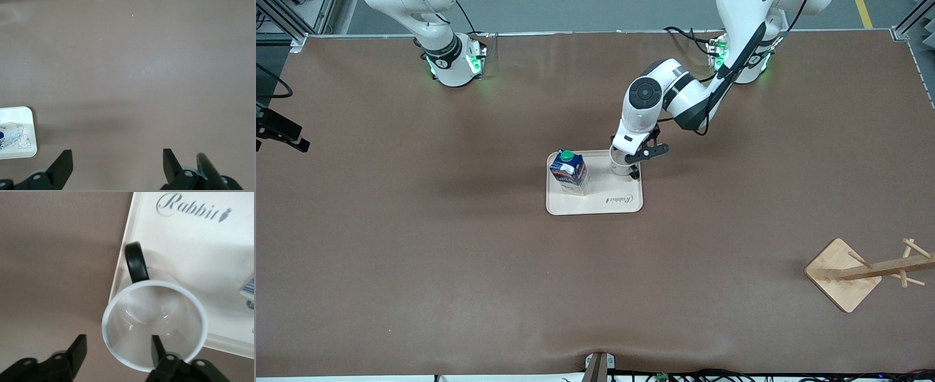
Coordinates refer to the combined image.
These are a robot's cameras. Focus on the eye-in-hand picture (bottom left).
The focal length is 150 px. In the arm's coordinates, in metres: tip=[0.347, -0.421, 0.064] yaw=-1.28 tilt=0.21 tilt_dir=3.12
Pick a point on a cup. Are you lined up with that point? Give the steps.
Cup: at (154, 324)
Going straight down, the gripper lands at: (118, 346)
Offset right in the image ~ 0.044 m
Offset up in the image ~ -0.009 m, ignoring height (the point only appears above the landing spot because of the viewpoint)
Image right, in the arm's axes = (cos(yaw), sin(yaw)) = (cos(-1.28), sin(-1.28)) = (0.287, -0.958)
Image up, in the arm's axes = (-sin(yaw), cos(yaw)) = (0.958, 0.287)
Move = offset right * image right + offset up * image up = 0.044 * (0.287, -0.958) + (-0.009) * (0.958, 0.287) = (0.004, -0.045) m
Target = tip + move = (0.347, -0.421) + (0.004, -0.045) = (0.351, -0.466) m
Length of the move = sqrt(0.004**2 + (-0.045)**2) = 0.045 m
Lined up (within 0.02 m)? 0.045 >= 0.02, so no
